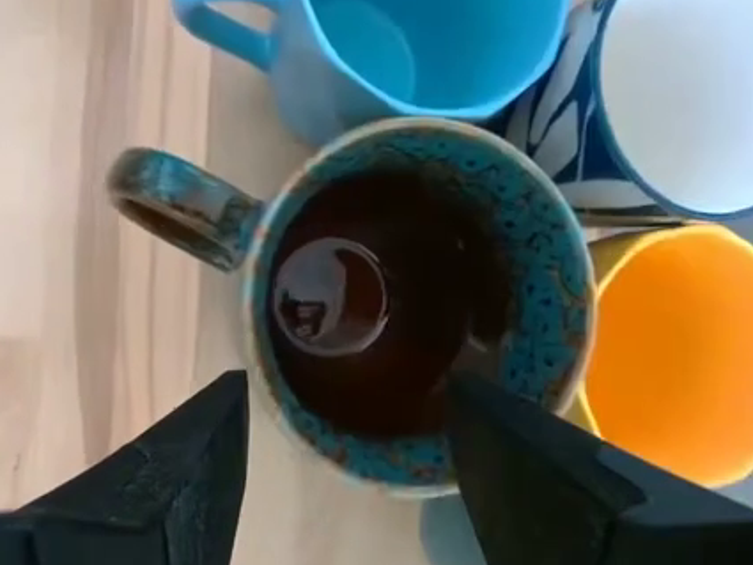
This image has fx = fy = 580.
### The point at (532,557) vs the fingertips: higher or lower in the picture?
Lower.

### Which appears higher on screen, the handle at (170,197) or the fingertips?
The handle at (170,197).

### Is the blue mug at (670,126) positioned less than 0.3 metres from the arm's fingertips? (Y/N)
Y.

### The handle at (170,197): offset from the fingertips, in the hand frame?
0.044 metres to the left; 0.026 metres up; 0.056 metres forward.

